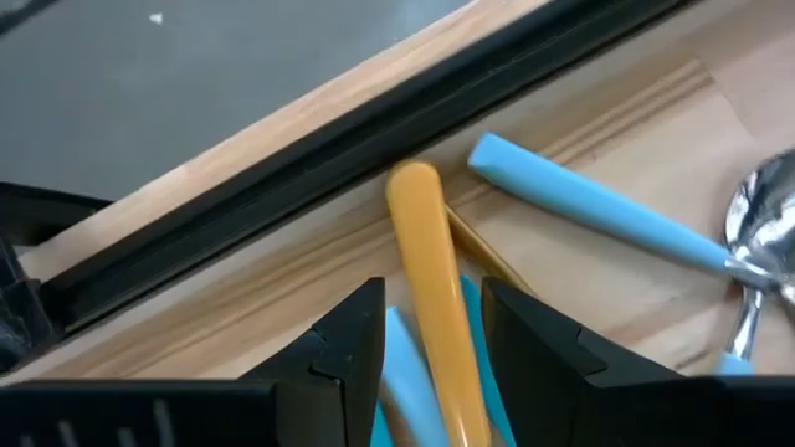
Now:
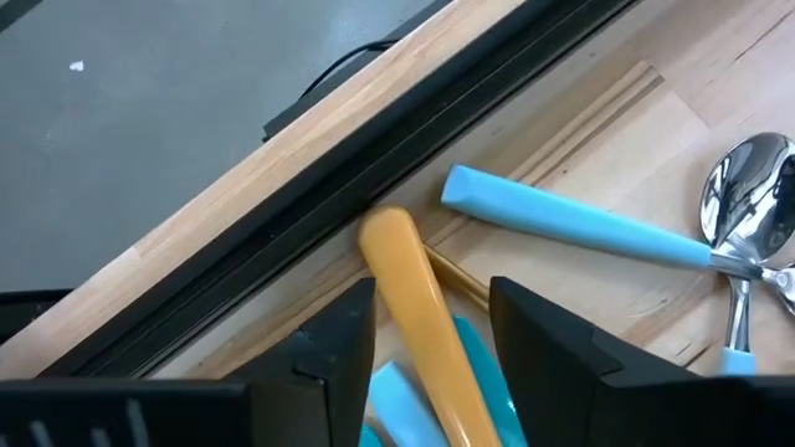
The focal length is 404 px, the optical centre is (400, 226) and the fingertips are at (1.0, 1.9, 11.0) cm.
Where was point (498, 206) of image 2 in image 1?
[520, 180]
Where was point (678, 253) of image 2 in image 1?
[695, 254]
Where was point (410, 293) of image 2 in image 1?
[424, 245]
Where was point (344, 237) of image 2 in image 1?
[374, 185]
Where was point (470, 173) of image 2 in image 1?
[499, 143]
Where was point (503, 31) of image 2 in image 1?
[555, 10]
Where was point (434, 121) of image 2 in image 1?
[474, 84]
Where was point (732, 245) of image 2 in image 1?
[751, 251]
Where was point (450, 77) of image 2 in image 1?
[498, 47]
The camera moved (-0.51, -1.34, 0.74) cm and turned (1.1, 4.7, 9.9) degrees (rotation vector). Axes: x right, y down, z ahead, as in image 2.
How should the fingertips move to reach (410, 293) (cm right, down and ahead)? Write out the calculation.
In image 1: (424, 245)
Lens distortion: small
Without the rotation = (424, 245) rotated by (-1.1, -4.7, -9.9) degrees = (395, 251)
Shift in y = 251 - 293 = -42 px
Pixels from centre = 251 - 226 = 25 px
Depth = (focal length * move down - pixels from centre * move ahead) / shift = (404 * (-1.34) - 25 * 0.74) / (-42) = (-541.36 - 18.5) / (-42) = -559.86 / (-42) = 13.3 cm
Right of the camera = (x - centre x) * depth / focal length = (410 - 400) * 13.3 / 404 = 0.3 cm
Down from the camera = (y - centre y) * depth / focal length = (293 - 226) * 13.3 / 404 = 2.2 cm
Offset = (right, down, depth) - fingertips = (0.3, 2.2, 13.3) - (1.0, 1.9, 11.0) = (-0.7, 0.3, 2.3) cm
If I closed now, would that point be between the fingertips? no
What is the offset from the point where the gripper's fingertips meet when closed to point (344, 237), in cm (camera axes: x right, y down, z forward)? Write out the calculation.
In image 1: (374, 185)
Lens distortion: small
Without the rotation = (374, 185) rotated by (-1.1, -4.7, -9.9) degrees = (335, 200)
Shift in y = 200 - 237 = -37 px
Pixels from centre = 200 - 226 = -26 px
Depth = (focal length * move down - pixels from centre * move ahead) / shift = (404 * (-1.34) - (-26) * 0.74) / (-37) = (-541.36 - (-19.24)) / (-37) = -522.12 / (-37) = 14.1 cm
Right of the camera = (x - centre x) * depth / focal length = (344 - 400) * 14.1 / 404 = -2.0 cm
Down from the camera = (y - centre y) * depth / focal length = (237 - 226) * 14.1 / 404 = 0.4 cm
Offset = (right, down, depth) - fingertips = (-2.0, 0.4, 14.1) - (1.0, 1.9, 11.0) = (-3.0, -1.5, 3.1) cm
If I closed now, would that point be between the fingertips? no
